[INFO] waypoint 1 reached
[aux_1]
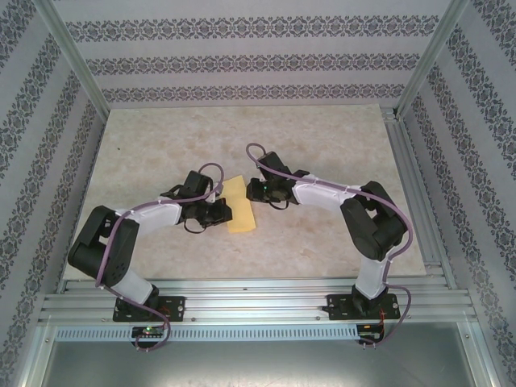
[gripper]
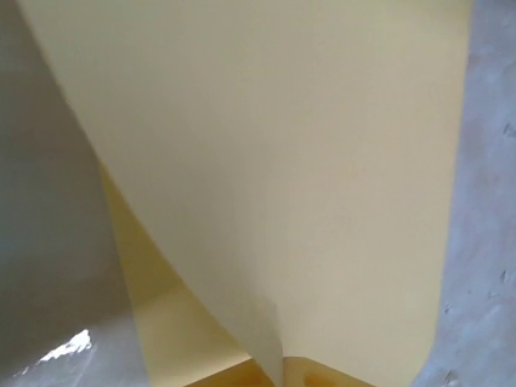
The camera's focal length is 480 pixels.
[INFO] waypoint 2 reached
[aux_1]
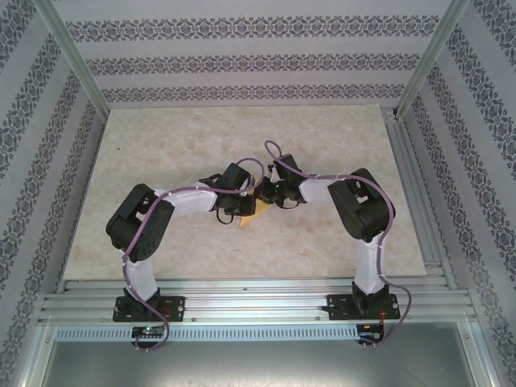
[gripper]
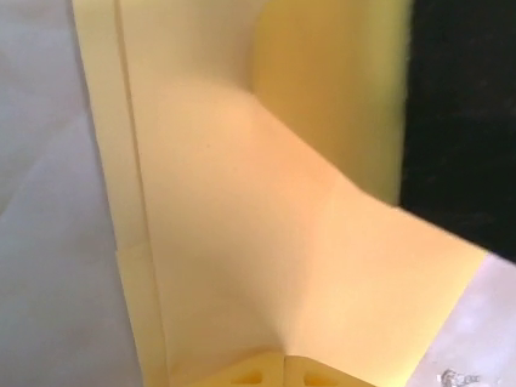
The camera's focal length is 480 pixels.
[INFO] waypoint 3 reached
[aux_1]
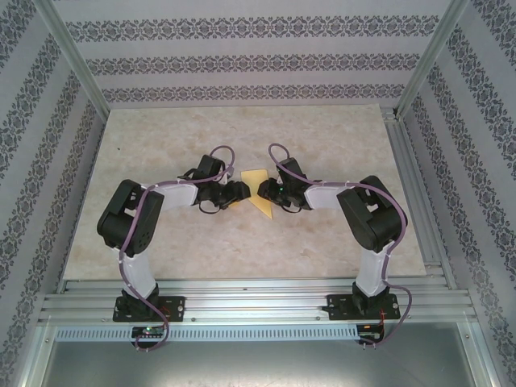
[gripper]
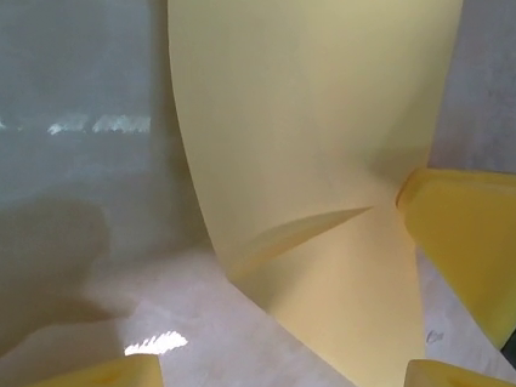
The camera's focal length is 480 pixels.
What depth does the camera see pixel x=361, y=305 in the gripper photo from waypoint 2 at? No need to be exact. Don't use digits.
ten centimetres

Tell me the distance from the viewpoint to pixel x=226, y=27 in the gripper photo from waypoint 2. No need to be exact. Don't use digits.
eight centimetres

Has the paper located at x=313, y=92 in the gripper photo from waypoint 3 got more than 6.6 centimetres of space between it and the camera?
yes

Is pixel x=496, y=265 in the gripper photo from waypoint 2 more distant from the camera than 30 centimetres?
no

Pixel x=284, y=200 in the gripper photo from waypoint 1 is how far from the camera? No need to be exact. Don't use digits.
thirteen centimetres

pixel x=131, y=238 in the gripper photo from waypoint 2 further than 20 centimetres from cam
no

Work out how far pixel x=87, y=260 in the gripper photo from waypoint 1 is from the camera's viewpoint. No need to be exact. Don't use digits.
ten centimetres

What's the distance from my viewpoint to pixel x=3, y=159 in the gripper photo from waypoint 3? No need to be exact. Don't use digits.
eight centimetres

